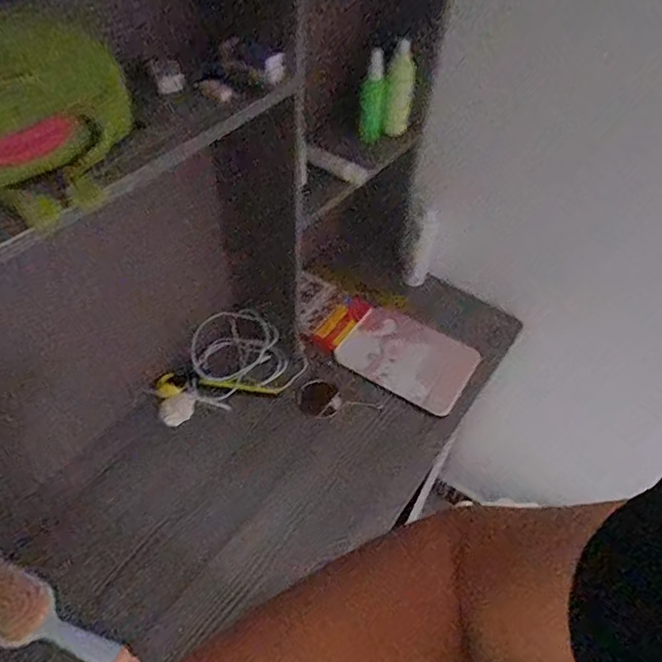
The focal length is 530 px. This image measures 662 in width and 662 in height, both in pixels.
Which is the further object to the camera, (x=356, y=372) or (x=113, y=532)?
(x=356, y=372)

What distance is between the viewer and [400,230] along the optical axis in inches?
37.05

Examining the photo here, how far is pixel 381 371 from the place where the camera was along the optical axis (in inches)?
33.07

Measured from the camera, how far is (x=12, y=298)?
25.72 inches

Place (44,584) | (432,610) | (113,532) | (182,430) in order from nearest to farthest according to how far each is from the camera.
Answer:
(432,610) < (44,584) < (113,532) < (182,430)

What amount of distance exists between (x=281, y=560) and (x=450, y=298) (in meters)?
0.519

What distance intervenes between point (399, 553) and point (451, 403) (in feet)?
1.769

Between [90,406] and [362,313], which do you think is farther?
[362,313]

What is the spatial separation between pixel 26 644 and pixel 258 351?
1.486 feet

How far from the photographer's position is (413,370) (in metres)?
0.844

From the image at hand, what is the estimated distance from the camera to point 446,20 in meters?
0.681

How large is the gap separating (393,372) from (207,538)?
359 mm

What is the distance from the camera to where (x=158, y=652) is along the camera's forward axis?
0.605 meters

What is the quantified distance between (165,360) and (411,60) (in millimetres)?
542

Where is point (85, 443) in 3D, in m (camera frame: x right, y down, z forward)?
(-0.323, 0.148, 0.703)

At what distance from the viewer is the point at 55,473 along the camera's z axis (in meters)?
0.675

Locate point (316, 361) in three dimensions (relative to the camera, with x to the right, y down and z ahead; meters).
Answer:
(-0.023, 0.048, 0.838)

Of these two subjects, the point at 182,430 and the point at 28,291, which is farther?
the point at 182,430

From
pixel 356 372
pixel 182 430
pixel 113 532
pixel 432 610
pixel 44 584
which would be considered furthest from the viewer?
pixel 356 372

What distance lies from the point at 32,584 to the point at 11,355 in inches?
10.57

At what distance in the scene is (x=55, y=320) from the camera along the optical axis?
0.686 m

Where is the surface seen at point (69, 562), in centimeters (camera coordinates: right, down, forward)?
(-30.9, 27.3, 63.0)

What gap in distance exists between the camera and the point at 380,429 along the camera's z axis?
78.4cm
